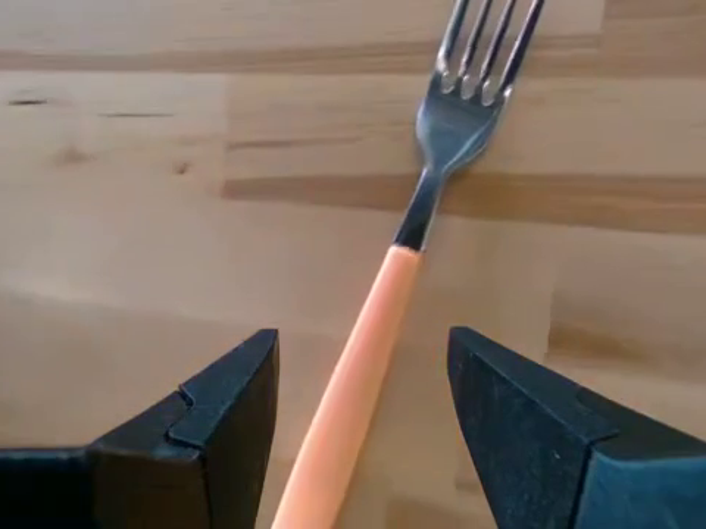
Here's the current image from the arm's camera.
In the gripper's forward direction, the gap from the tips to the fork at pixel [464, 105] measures 62 millimeters.
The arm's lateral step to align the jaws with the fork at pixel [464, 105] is 34 millimeters right.
